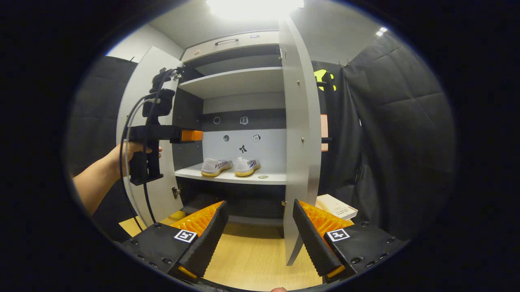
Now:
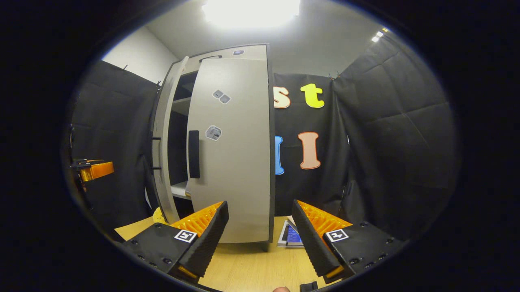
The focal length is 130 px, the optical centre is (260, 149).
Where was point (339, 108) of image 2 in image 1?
[351, 93]
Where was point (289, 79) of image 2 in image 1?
hidden
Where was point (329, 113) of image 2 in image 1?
[341, 97]
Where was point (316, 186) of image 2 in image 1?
[329, 170]
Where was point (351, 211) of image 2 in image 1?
[364, 197]
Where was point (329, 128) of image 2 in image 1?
[342, 112]
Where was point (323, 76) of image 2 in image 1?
[333, 63]
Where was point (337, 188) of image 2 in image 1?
[351, 172]
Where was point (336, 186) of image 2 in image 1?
[349, 170]
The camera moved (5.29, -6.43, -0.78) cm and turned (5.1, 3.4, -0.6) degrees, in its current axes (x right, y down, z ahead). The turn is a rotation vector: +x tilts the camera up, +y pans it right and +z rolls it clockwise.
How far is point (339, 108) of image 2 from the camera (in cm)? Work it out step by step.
Match in image 1: (351, 93)
Lens distortion: too large to triangulate
Depth ≈ 96.9 cm
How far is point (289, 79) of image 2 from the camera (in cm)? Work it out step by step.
Match in image 1: hidden, so can't triangulate
Depth ≈ 106.5 cm
